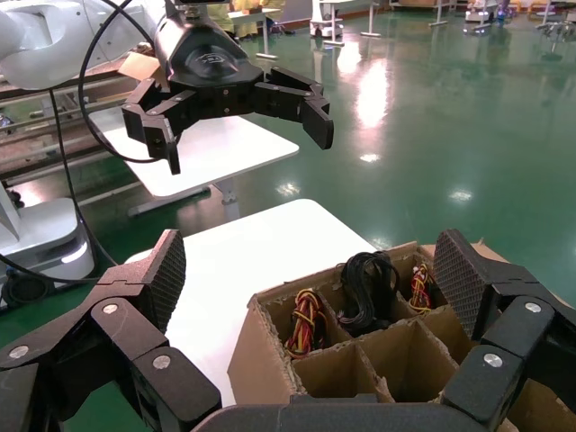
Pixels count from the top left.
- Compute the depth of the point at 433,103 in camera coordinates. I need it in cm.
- 355.8 cm
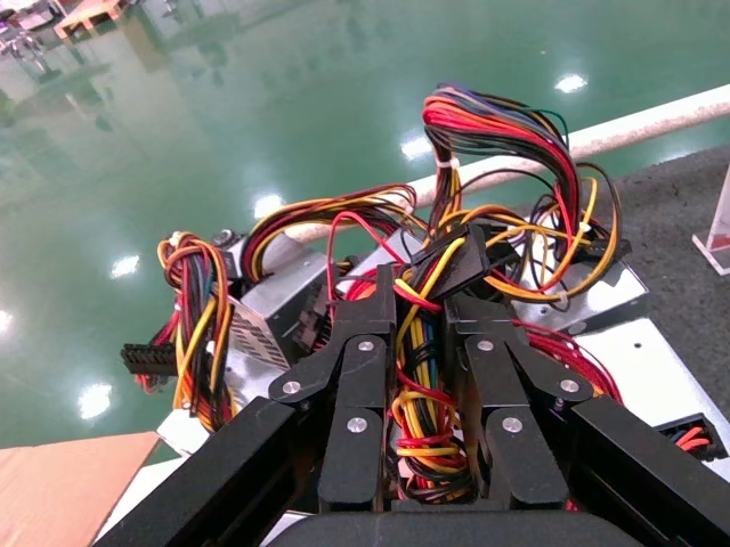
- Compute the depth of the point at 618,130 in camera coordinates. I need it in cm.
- 45.2 cm
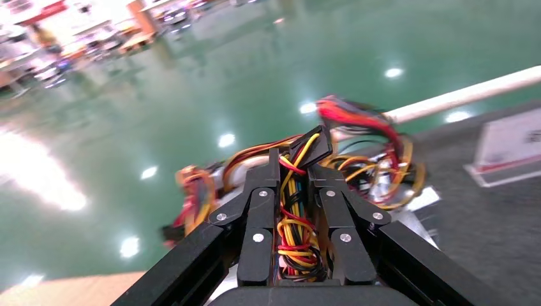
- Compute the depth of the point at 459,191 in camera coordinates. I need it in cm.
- 43.9 cm
